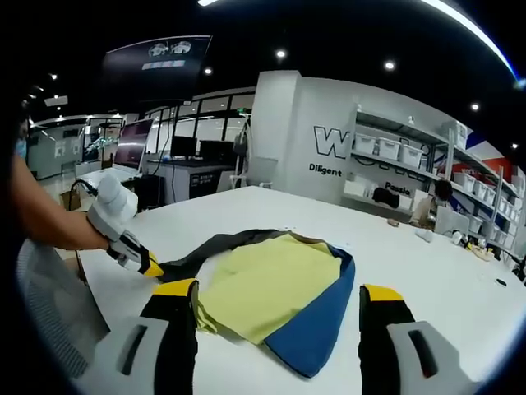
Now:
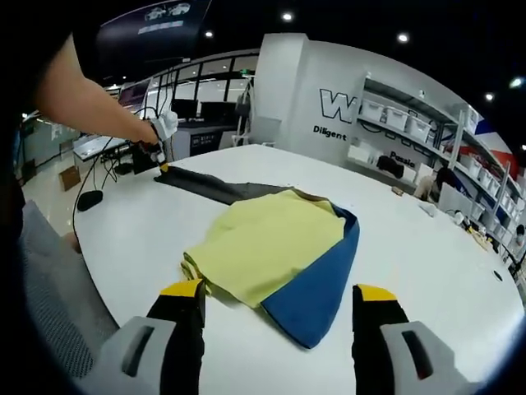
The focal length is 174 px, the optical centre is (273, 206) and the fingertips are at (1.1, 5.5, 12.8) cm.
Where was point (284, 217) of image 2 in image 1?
[283, 261]
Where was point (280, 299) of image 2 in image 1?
[281, 336]
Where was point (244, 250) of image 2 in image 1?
[247, 293]
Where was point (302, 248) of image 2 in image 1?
[300, 289]
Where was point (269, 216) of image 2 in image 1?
[269, 261]
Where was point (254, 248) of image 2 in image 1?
[256, 292]
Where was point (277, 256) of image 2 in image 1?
[277, 298]
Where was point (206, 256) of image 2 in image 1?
[212, 299]
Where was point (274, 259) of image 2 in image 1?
[274, 301]
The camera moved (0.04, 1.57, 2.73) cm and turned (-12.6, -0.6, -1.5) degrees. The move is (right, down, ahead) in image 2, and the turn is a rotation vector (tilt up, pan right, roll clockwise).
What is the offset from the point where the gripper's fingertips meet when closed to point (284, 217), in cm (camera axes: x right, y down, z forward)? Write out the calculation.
Match in image 1: (283, 261)
Lens distortion: small
Corrected for the turn = (283, 261) rotated by (12.6, 0.6, 1.5) degrees = (283, 221)
Disparity in y = 221 - 217 = 4 px, too small to triangulate
Depth by eye: about 38.3 cm
Right of the camera: about 2.6 cm
Down from the camera: about 2.5 cm
From the fingertips = (right, down, depth) - fingertips = (2.6, 2.5, 38.3) - (1.1, 5.5, 12.8) = (1.5, -3.0, 25.5) cm
Between the fingers? no
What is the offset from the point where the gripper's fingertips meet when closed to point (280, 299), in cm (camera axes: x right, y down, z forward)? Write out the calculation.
Match in image 1: (281, 336)
Lens distortion: too large to triangulate
Depth by eye: about 19.6 cm
Right of the camera: about 0.9 cm
Down from the camera: about 11.6 cm
From the fingertips = (right, down, depth) - fingertips = (0.9, 11.6, 19.6) - (1.1, 5.5, 12.8) = (-0.2, 6.1, 6.8) cm
Between the fingers? no
